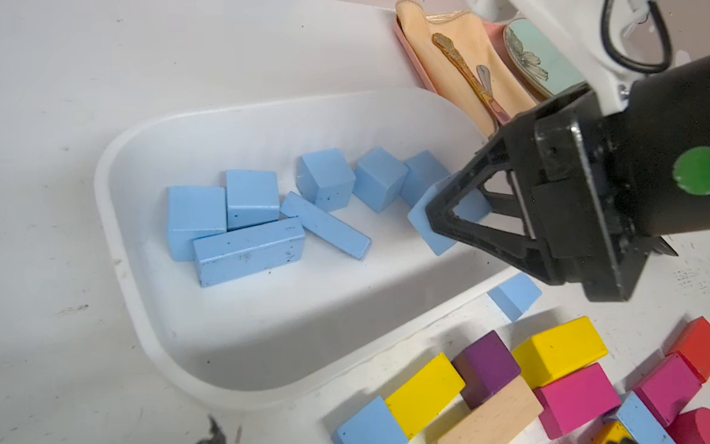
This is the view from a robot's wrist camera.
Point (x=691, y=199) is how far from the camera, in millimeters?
116 millimeters
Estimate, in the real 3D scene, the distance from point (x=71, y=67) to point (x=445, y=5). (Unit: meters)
0.461 meters
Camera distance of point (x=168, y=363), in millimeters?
165 millimeters
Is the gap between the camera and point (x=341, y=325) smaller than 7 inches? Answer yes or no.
No
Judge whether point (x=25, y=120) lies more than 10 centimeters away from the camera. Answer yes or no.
Yes
